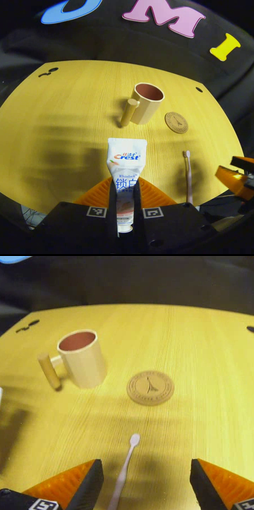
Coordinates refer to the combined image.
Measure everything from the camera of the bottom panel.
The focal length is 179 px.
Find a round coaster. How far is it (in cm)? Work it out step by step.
Pixel: (149, 387)
Edge pixels: (127, 388), (174, 388)
Size in the image = 174 - 127 = 47 px
True size ≈ 9.0 cm
Depth = focal length × true size / size in the image = 179 × 9.0 / 47 = 34.3 cm
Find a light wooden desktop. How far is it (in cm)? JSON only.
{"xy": [229, 403], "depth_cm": 30.0}
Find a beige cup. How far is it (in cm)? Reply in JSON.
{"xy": [82, 358], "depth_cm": 29.7}
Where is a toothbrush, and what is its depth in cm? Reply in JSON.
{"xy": [120, 481], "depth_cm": 21.7}
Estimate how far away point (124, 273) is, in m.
0.501
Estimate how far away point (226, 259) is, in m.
0.381
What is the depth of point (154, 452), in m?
0.250
